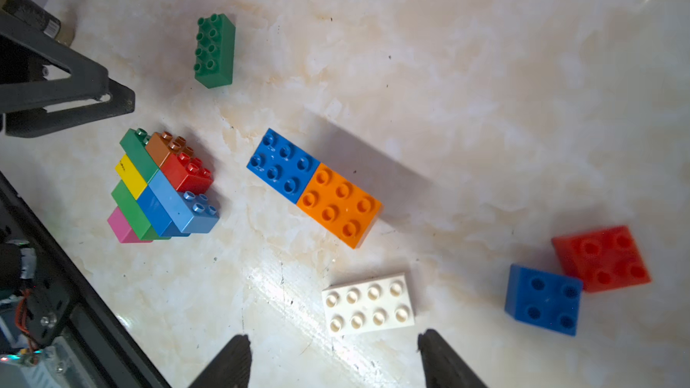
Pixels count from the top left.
Gripper shoves the blue square brick at pixel column 545, row 297 sideways, camera view: which way does it go, right or left?
Answer:
Right.
Suppose the arm on whichever side of the frame is closer handles the red square brick at pixel column 602, row 257. Is that the left-side arm?
Answer:
No.
If the camera were level and pointing due south, would the red square brick at pixel column 602, row 257 be toward the west or east?
Answer:
West.
From the camera's view, if the gripper moved a little leftward, would the space between it and the blue square brick at pixel column 545, row 297 get smaller or larger?
Answer:
Larger.
